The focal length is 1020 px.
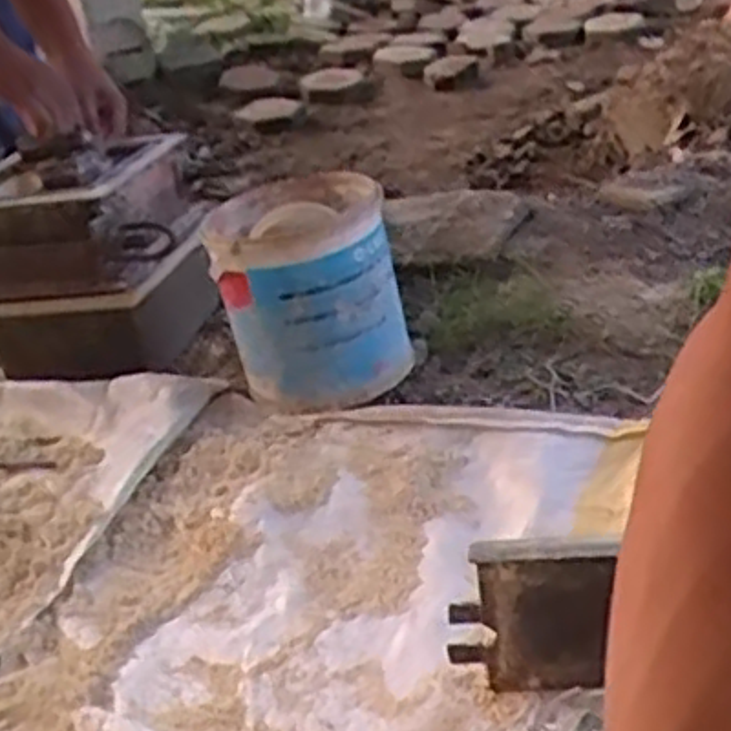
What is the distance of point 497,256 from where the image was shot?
1205 millimetres

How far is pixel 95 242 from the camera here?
1.078 m

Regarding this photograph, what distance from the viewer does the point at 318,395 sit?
971 millimetres

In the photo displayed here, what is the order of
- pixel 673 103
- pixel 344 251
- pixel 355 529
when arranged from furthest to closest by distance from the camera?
1. pixel 673 103
2. pixel 344 251
3. pixel 355 529

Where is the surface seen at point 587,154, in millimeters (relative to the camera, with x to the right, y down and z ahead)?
(503, -477, 2310)

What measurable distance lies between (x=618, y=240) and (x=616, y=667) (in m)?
0.956

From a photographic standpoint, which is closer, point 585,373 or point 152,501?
point 152,501

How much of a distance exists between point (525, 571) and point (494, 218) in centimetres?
74.0

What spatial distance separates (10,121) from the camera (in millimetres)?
1466

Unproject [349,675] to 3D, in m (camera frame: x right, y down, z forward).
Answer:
(-0.011, 0.212, 0.687)

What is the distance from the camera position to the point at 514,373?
1008 millimetres

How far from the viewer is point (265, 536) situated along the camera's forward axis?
81.8cm

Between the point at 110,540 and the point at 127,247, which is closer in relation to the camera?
the point at 110,540

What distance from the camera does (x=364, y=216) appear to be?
96.6 centimetres

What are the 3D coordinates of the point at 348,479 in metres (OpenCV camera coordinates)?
(-0.015, 0.099, 0.874)

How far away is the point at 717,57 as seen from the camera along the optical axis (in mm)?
1936

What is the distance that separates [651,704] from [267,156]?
262.6cm

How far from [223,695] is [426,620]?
5.93 inches

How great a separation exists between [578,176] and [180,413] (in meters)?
1.499

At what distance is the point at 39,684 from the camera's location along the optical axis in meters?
0.705

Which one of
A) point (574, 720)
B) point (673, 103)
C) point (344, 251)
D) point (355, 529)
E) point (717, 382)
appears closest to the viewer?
point (717, 382)

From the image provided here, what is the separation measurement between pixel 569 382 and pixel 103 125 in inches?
27.98

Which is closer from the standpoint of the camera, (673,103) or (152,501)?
(152,501)
